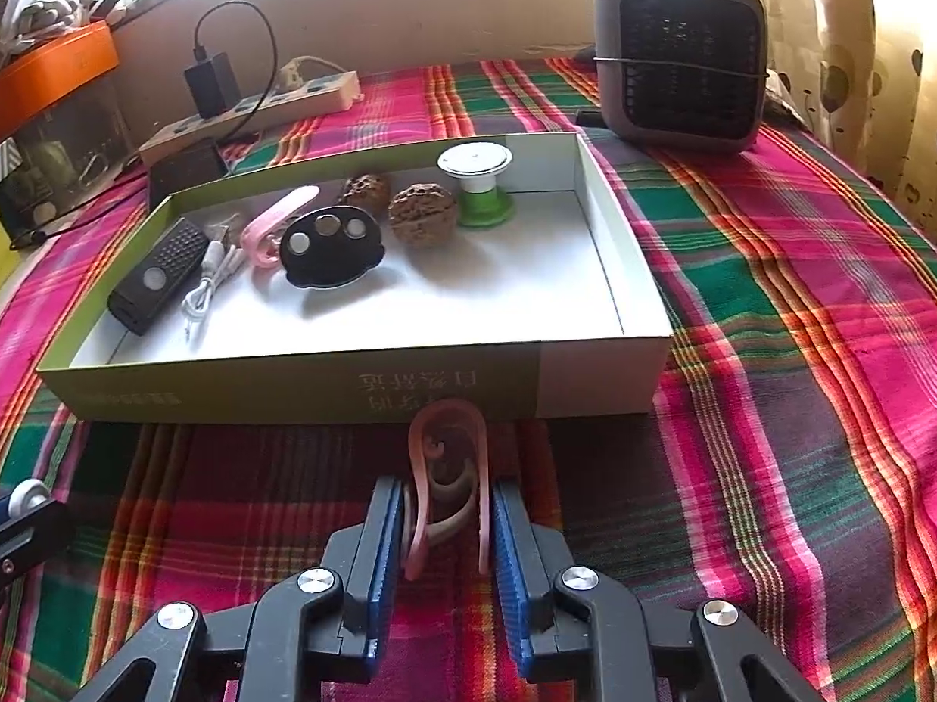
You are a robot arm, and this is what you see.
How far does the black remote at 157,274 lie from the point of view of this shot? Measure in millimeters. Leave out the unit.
199
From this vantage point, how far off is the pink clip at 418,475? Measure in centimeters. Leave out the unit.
11.8
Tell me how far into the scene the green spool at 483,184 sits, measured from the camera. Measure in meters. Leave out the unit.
0.204
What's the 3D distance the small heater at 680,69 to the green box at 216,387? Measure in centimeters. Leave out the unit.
30.1
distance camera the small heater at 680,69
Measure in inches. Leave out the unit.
8.4
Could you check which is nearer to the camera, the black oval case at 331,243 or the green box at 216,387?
green box
